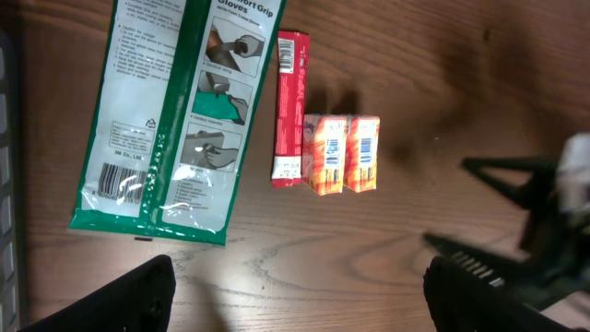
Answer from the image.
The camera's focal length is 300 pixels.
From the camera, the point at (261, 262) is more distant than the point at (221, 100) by 6.4 cm.
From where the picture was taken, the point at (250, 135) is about 30.2 cm away.
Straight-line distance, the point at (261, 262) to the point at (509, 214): 37.6 cm.
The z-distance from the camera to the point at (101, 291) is 6.8 cm.
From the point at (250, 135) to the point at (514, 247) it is 44.8 cm.
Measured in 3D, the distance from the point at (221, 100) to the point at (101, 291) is 22.8 cm.
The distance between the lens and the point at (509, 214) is 44.5 cm.
